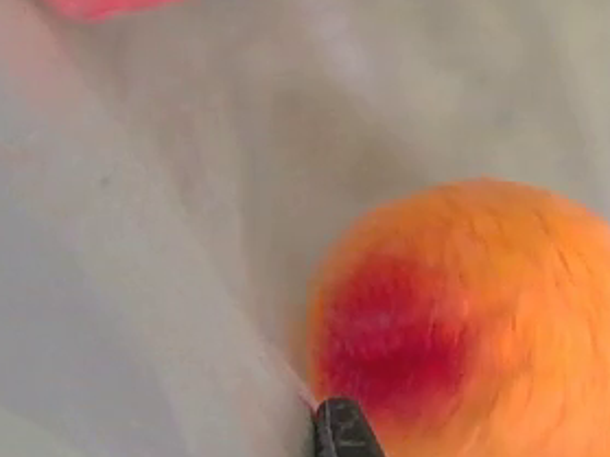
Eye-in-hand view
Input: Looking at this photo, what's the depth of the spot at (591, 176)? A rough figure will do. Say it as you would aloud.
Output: Twenty-six centimetres
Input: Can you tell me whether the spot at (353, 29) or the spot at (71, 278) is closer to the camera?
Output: The spot at (71, 278)
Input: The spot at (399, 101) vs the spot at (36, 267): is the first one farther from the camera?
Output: Yes
